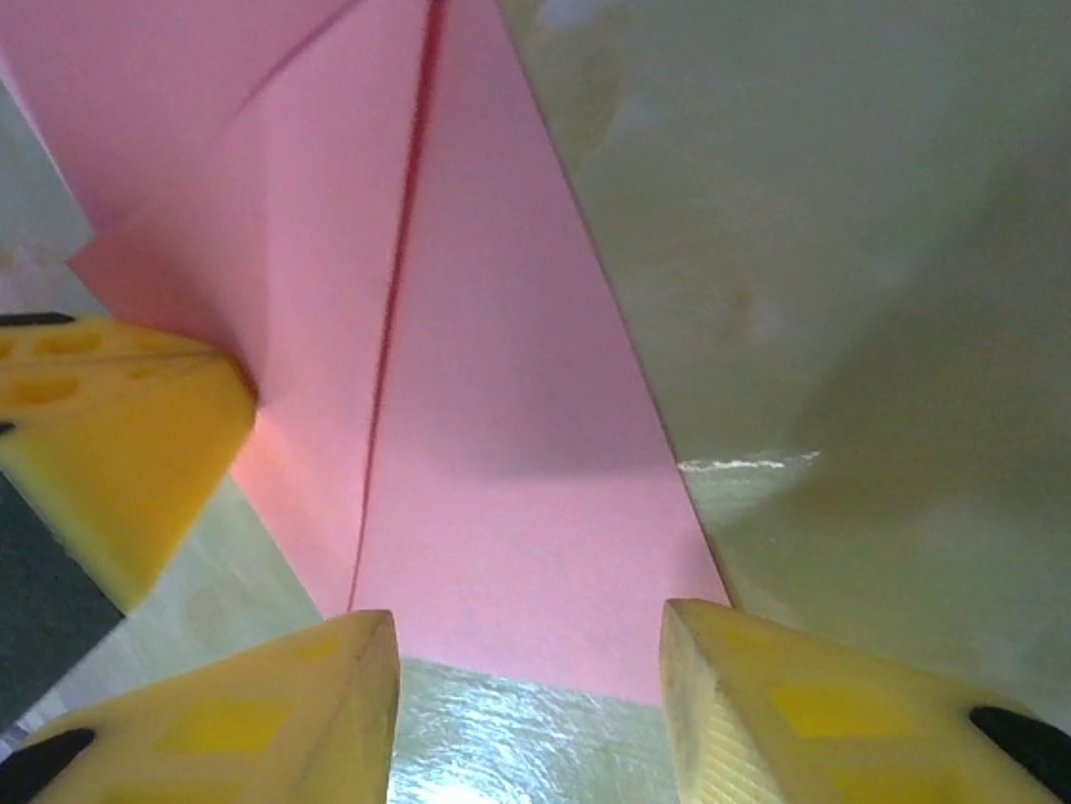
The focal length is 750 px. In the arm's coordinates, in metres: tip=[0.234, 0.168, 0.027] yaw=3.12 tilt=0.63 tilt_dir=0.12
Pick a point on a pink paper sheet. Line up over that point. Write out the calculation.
Pink paper sheet: at (214, 56)
Spot straight below the gripper: (592, 561)
Gap right in the picture ≈ -0.059 m
Gap up in the picture ≈ 0.065 m
Picture right, in the arm's axes = (cos(yaw), sin(yaw)) = (cos(3.12), sin(3.12)) = (-1.000, 0.022)
Picture up, in the arm's axes = (-sin(yaw), cos(yaw)) = (-0.022, -1.000)
Move = gap right * picture right + gap up * picture up = -0.059 * (-1.000, 0.022) + 0.065 * (-0.022, -1.000) = (0.058, -0.066) m
New position = tip + move = (0.234, 0.168) + (0.058, -0.066) = (0.292, 0.102) m
Distance to move = sqrt(0.058^2 + (-0.066)^2) = 0.088 m
Lined up before moving (within 0.02 m)? 0.088 >= 0.02, so no
